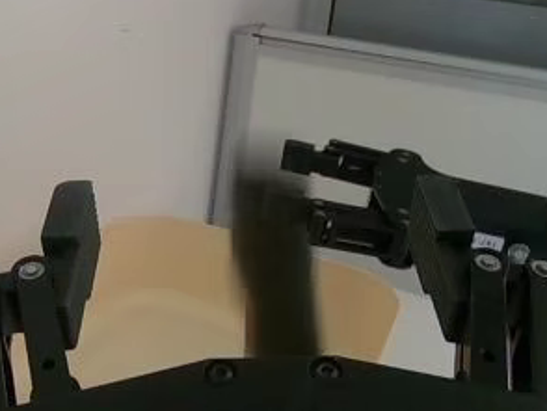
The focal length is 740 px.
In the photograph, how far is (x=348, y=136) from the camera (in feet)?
3.041

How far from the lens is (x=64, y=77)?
0.604m

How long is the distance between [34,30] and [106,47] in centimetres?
11.2

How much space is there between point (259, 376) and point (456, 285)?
51 mm

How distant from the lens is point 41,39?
559 mm

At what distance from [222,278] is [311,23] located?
0.706 meters

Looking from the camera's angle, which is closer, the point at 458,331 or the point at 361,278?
the point at 458,331

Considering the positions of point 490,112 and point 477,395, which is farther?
point 490,112

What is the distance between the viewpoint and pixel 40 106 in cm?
58.3

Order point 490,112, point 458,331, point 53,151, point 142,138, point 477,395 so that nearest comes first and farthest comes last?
point 477,395, point 458,331, point 53,151, point 142,138, point 490,112

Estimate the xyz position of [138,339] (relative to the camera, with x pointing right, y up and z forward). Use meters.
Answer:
(-0.120, -0.118, 0.656)

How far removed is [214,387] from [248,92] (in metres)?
0.832

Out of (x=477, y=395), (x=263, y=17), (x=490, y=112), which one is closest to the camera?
(x=477, y=395)

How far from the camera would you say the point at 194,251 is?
679 mm

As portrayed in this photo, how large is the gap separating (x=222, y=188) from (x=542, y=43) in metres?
0.585

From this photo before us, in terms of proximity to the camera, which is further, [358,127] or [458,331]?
[358,127]

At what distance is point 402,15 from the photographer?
123.6 centimetres

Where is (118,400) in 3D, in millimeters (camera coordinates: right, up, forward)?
(-28, -35, 133)

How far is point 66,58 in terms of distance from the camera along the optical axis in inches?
23.56

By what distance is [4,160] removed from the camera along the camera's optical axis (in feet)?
1.829

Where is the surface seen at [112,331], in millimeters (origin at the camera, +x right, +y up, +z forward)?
(-144, -112, 659)

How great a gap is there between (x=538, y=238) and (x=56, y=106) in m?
0.402

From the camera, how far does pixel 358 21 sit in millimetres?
1259
